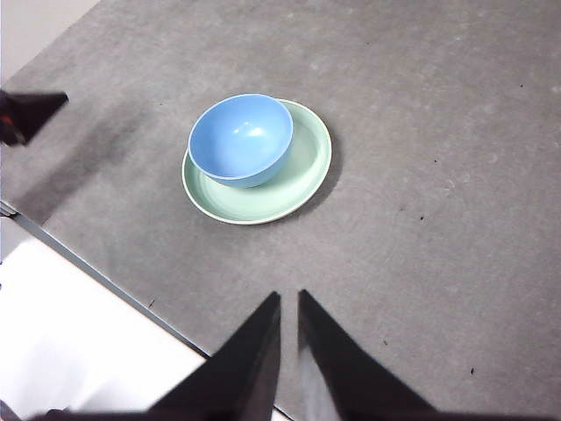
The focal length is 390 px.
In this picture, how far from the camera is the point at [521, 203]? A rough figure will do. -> 18 inches.
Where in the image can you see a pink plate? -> Not in view.
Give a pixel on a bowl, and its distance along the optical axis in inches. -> [241, 139], 21 inches
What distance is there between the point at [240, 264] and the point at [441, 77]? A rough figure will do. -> 15 inches.
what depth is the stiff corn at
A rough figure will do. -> Stiff corn not found.
